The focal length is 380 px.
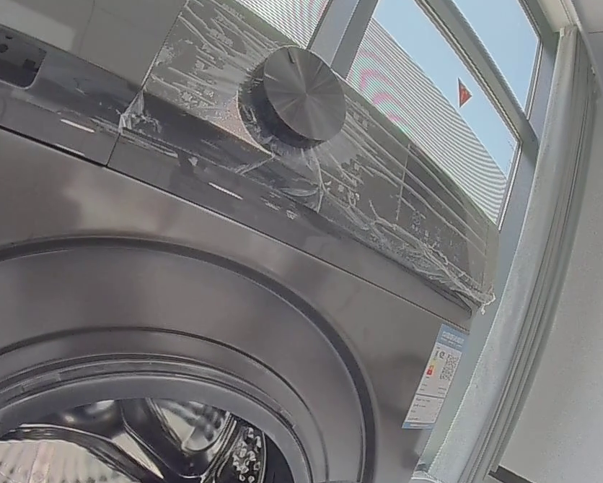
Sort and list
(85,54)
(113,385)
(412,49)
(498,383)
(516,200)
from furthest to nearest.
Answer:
(516,200), (498,383), (412,49), (113,385), (85,54)

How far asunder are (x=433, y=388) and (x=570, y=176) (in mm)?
2213

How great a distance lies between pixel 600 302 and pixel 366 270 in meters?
2.401

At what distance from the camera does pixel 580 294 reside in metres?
1.977

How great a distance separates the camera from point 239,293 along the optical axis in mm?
226

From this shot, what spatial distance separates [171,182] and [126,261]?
4.7cm

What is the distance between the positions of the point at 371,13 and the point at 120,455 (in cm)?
134.0

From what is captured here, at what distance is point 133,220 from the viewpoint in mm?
183

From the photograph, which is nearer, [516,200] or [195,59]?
[195,59]

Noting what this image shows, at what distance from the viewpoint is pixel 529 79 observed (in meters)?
2.021

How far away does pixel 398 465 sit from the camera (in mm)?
337

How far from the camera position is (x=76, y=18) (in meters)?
0.149

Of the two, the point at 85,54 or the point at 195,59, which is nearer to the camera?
the point at 85,54

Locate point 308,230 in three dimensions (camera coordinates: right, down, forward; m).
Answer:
(0.004, -0.007, 0.240)

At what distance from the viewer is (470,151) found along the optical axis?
1749 mm

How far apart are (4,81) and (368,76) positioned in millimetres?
1299

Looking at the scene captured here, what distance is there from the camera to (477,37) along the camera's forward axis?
5.063 feet

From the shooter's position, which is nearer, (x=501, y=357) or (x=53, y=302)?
(x=53, y=302)

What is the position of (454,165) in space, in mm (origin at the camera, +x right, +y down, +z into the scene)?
(704, -368, 1683)

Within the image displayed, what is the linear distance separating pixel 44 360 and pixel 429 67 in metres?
1.661

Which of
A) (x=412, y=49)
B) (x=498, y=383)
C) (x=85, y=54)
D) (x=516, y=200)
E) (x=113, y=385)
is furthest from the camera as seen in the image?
(x=516, y=200)

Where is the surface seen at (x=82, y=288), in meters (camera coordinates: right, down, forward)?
(-0.113, 0.021, 0.175)

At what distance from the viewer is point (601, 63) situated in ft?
6.670
